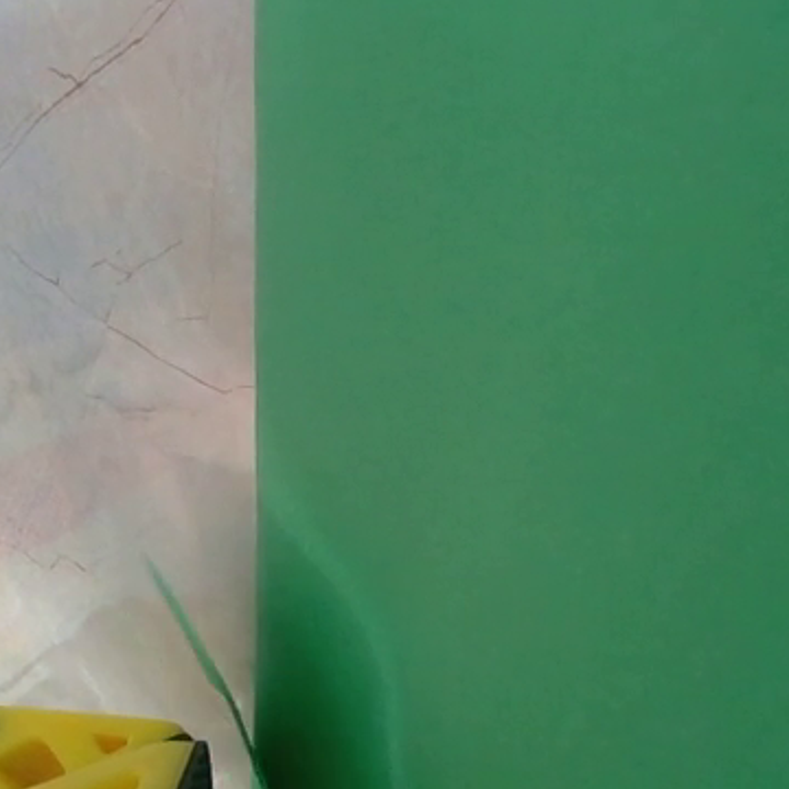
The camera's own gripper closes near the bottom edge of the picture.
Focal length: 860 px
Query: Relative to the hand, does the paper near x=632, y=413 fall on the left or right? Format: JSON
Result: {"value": "right"}
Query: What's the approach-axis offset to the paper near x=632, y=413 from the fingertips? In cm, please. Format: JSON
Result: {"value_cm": 1.0}
